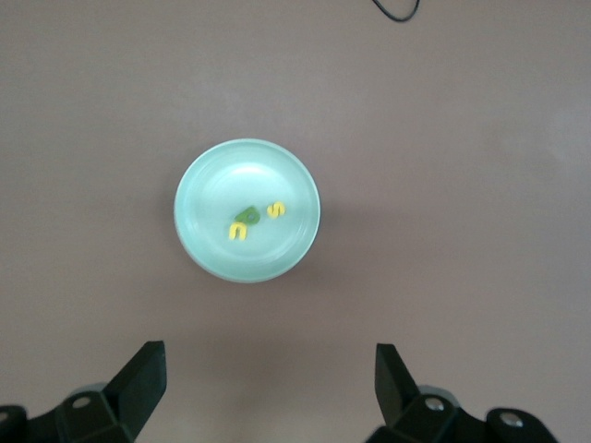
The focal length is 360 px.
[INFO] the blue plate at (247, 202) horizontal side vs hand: left
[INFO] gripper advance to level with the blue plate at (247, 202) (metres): 0.356
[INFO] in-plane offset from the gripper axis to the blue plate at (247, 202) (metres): 0.058 to the left, 0.048 up
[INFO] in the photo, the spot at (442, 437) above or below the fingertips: below
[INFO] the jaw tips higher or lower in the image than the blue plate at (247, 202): lower
